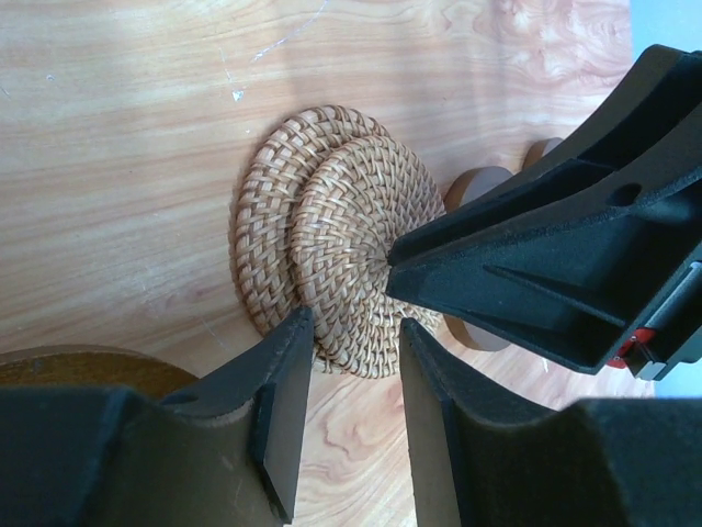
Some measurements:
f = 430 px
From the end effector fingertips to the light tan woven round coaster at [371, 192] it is 51 millimeters.
